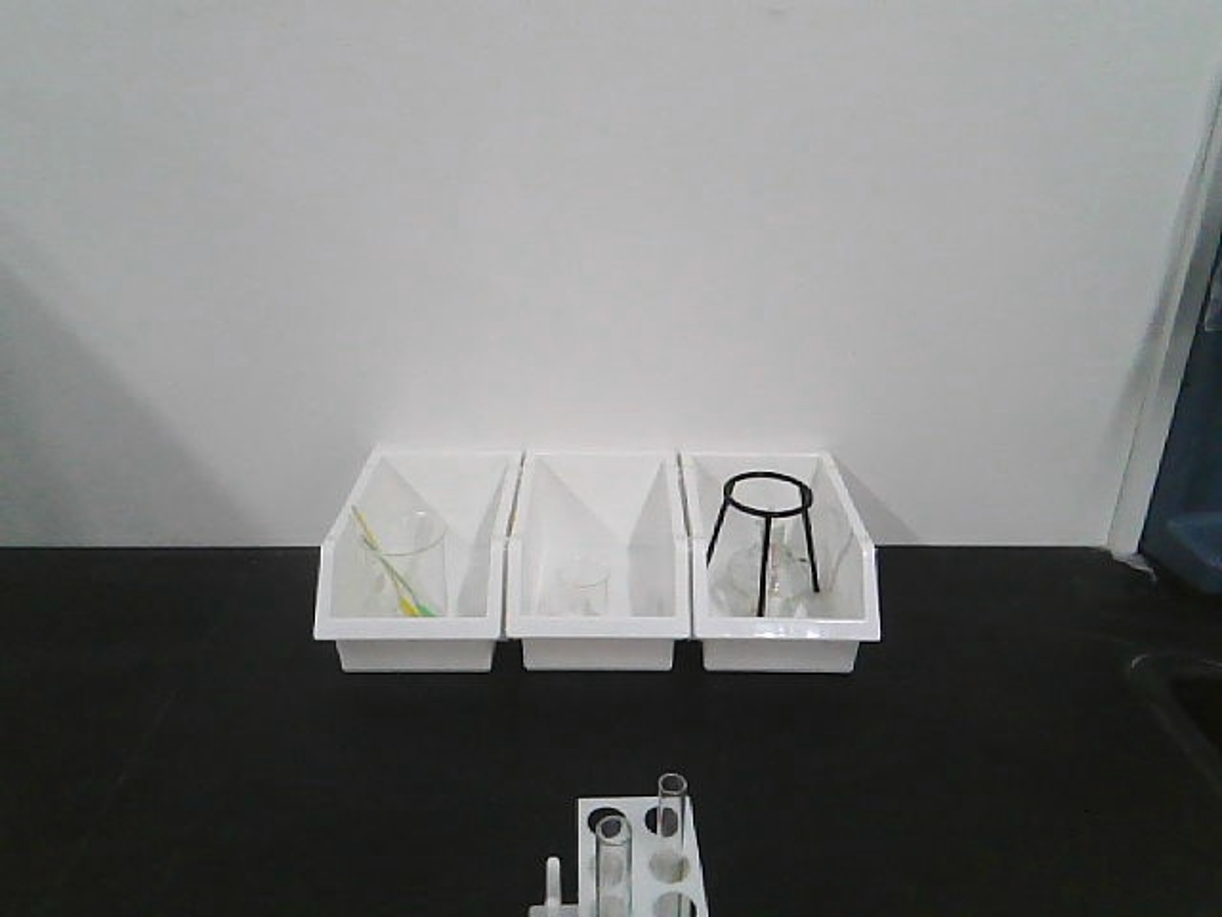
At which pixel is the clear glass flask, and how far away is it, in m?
(783, 554), 0.866 m
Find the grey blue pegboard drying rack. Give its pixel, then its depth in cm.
(1184, 535), 94.0 cm
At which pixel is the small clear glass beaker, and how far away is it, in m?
(585, 579), 0.929 m
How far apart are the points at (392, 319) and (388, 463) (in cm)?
14.9
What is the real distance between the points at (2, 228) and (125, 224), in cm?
10.9
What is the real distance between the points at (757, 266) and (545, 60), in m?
0.266
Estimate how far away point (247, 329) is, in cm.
92.1
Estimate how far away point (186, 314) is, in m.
0.914
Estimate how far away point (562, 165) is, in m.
0.849
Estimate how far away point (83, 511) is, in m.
0.997
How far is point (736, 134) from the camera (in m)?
0.840
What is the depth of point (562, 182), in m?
0.856
